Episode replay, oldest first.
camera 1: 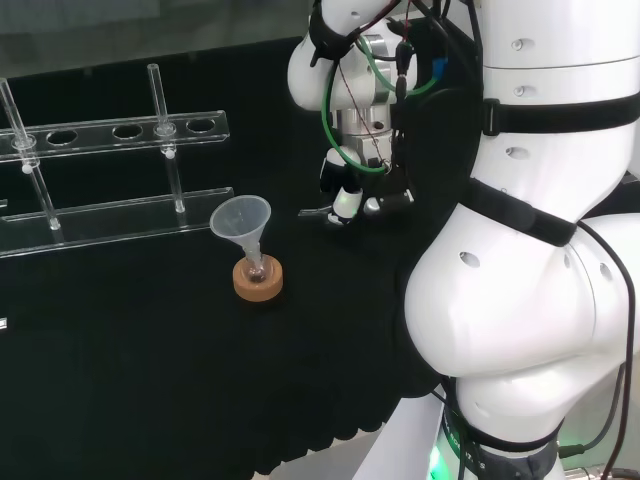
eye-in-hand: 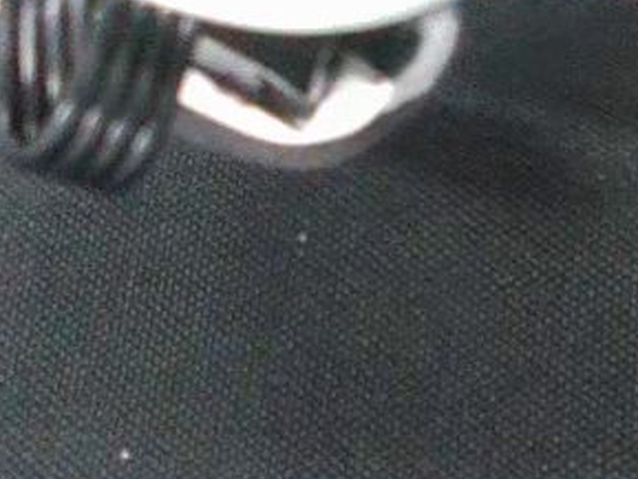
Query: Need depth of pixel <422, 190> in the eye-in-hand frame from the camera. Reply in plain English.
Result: Roughly 12.8 cm.
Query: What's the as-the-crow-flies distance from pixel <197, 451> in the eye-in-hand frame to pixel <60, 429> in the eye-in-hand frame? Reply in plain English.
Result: About 1.3 cm, straight-line.
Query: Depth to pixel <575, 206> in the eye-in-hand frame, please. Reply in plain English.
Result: That's 12.5 cm.
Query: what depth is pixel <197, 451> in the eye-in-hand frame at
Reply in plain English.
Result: Pixel <197, 451> in the eye-in-hand frame sits about 11.9 cm away.
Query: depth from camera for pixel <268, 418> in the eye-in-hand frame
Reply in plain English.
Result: Roughly 11.9 cm.
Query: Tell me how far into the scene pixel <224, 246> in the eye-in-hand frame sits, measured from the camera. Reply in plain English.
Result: It's 12.9 cm away.
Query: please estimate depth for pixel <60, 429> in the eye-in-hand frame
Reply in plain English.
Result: Its depth is about 12.2 cm.
